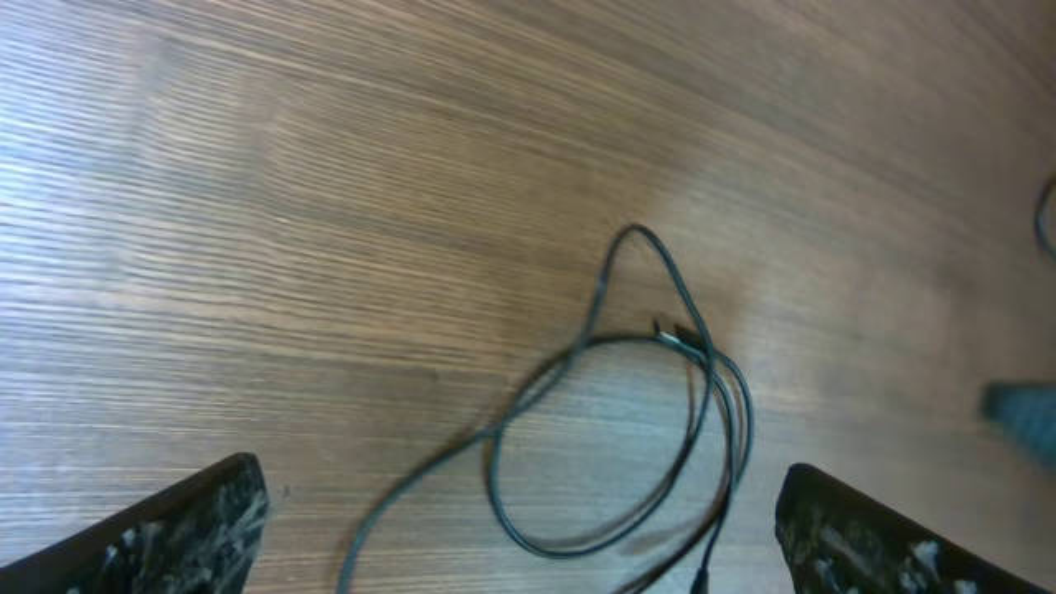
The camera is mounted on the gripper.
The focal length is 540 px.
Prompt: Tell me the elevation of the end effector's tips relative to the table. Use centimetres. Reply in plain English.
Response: The tips are 13.7cm up.

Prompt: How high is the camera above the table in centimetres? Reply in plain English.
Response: The camera is at 22.1cm.

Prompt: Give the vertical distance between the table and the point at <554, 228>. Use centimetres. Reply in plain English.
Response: It's 0.0cm up.

